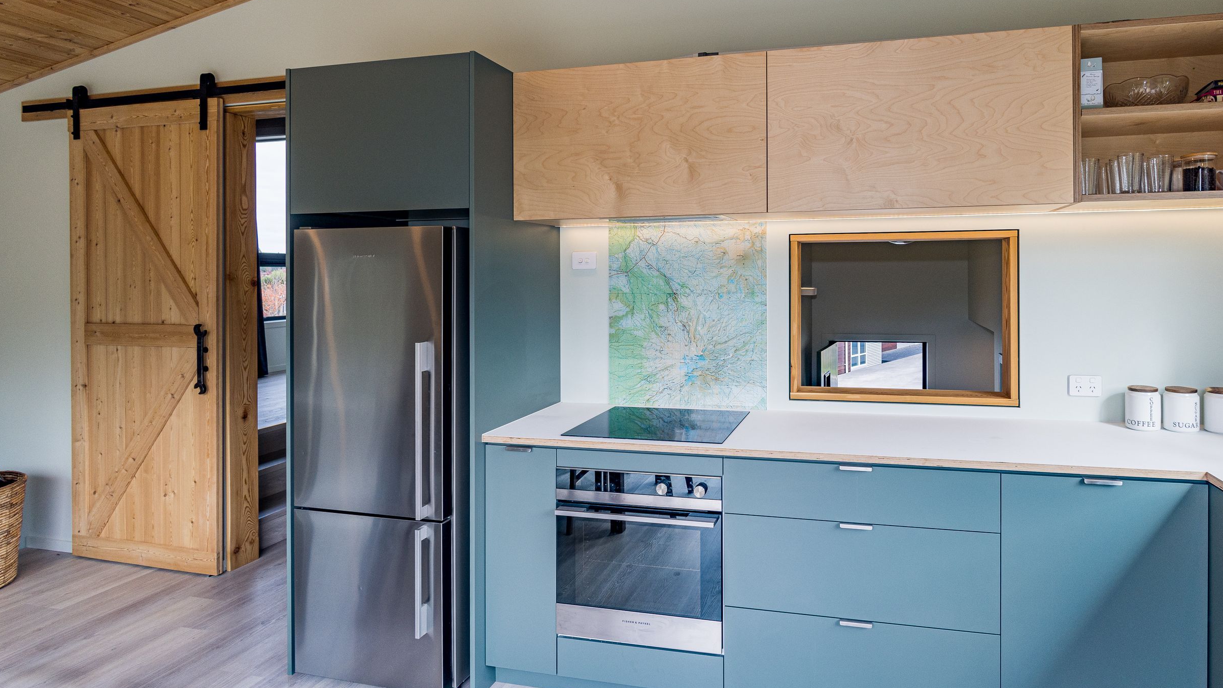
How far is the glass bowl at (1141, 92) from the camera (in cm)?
220.3
